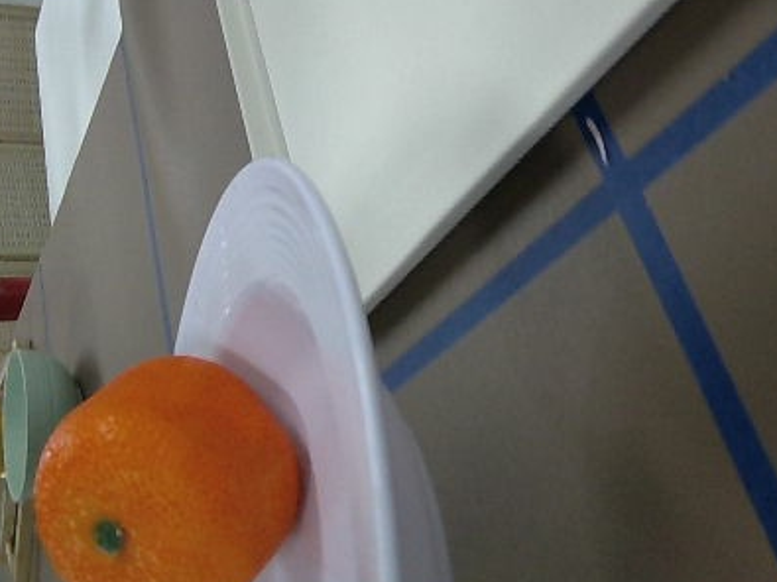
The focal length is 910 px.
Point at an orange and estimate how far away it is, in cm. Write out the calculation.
Location: (168, 482)
Edge pixels: (79, 406), (252, 579)
Size in the image = √((252 − 79)² + (579 − 406)²) = 245 px
True size ≈ 5.6 cm
Distance = focal length × true size ÷ size in the image = 910 × 5.6 ÷ 245 = 20.8 cm
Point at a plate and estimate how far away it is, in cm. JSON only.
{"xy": [272, 309], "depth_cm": 22.8}
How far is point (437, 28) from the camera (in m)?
0.339
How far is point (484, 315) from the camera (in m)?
0.313
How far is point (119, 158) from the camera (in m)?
0.753
